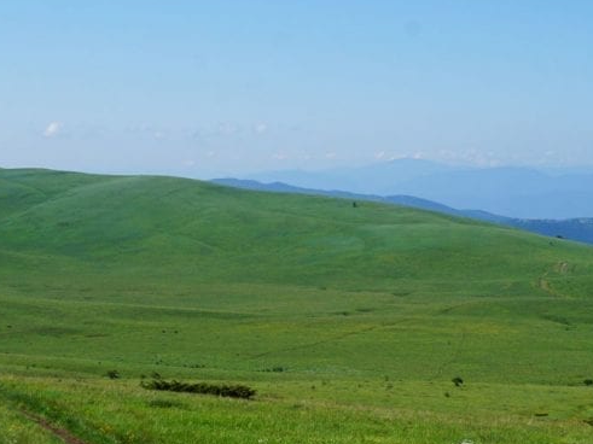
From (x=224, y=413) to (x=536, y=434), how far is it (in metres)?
10.4

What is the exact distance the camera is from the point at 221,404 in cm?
3530

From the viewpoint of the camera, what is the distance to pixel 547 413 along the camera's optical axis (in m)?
47.1

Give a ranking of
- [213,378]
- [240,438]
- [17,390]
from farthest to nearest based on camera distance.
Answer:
[213,378] > [17,390] > [240,438]

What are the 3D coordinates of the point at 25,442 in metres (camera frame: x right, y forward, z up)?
(-6.17, 20.76, -5.05)

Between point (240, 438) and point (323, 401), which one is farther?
point (323, 401)

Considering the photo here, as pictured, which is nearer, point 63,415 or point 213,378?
point 63,415

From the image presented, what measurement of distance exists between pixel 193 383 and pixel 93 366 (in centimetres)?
2801

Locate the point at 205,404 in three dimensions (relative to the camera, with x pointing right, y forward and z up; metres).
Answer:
(-3.47, 34.70, -7.08)

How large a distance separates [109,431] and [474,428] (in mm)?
12796

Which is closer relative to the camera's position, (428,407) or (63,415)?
(63,415)

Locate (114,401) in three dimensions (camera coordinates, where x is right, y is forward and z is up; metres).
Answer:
(-6.60, 32.81, -6.53)

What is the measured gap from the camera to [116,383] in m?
49.6

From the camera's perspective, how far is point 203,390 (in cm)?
4419

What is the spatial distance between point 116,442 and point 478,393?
40.5m

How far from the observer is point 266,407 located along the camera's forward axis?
34.8 metres

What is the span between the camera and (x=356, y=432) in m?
26.7

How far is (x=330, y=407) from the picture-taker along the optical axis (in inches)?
1470

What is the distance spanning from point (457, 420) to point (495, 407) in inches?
656

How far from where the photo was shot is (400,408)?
4182 cm

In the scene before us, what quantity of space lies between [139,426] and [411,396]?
31830 millimetres

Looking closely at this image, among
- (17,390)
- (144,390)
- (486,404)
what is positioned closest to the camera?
(17,390)

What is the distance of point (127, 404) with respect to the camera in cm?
3139
